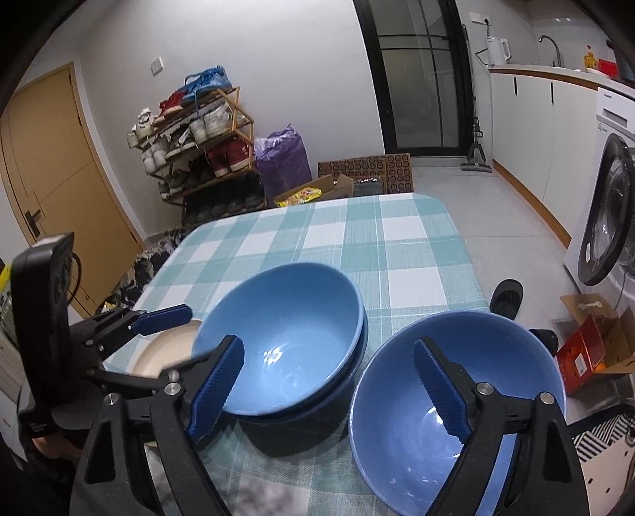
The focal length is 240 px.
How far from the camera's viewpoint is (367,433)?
5.78 inches

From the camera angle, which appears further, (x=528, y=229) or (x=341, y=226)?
(x=528, y=229)

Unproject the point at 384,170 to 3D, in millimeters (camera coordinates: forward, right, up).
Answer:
(1158, 286, 535)

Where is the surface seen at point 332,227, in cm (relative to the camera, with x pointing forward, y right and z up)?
(47.9, 0.7, 9.3)

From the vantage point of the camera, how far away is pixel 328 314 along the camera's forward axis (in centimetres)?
26.0

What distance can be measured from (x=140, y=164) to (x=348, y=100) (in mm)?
1589

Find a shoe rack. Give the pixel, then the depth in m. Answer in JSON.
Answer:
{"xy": [199, 139], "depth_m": 0.906}

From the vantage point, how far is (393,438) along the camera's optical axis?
0.169m

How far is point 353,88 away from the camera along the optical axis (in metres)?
0.927

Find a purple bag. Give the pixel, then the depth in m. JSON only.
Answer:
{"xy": [284, 159], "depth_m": 0.963}

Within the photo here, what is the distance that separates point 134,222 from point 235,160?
149.5 centimetres

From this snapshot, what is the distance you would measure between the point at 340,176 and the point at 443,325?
1.050m

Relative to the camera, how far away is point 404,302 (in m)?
0.310

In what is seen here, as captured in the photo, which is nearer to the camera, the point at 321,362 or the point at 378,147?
the point at 321,362

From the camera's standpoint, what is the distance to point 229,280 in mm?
428

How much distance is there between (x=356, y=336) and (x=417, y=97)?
1.928 metres

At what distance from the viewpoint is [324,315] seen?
26.4 centimetres

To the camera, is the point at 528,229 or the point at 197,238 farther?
the point at 528,229

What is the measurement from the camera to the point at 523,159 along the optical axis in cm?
106.0
